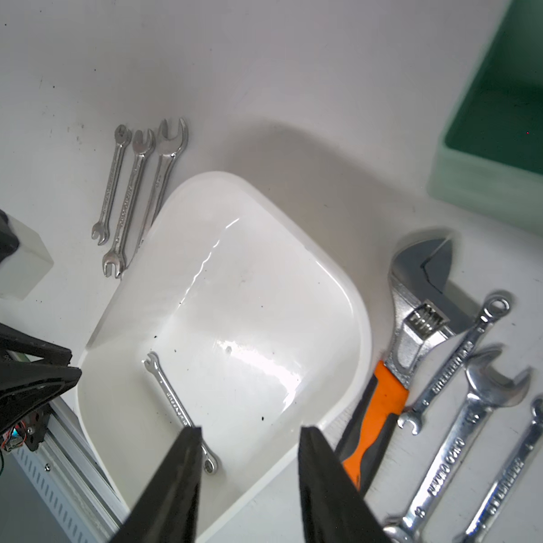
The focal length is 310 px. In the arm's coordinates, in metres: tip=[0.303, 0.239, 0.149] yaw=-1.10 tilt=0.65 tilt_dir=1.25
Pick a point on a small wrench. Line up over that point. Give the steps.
Small wrench: pixel (122, 134)
Where the gripper would land: (333, 343)
Error right in the picture ≈ -0.213 m
Error up in the picture ≈ 0.177 m
Picture right, in the arm's axes = (cos(yaw), sin(yaw)) = (cos(-1.10), sin(-1.10)) = (0.454, -0.891)
Picture up, in the arm's axes = (-sin(yaw), cos(yaw)) = (0.891, 0.454)
Move = error right × picture right + error up × picture up = -0.213 × (0.454, -0.891) + 0.177 × (0.891, 0.454) = (0.061, 0.270) m
Goal = tip + move = (0.303, 0.239) + (0.061, 0.270) = (0.364, 0.509) m
Length of the move = √(0.061² + 0.270²) = 0.277 m
Lined up to begin with (within 0.02 m)? 0.277 ≥ 0.02, so no
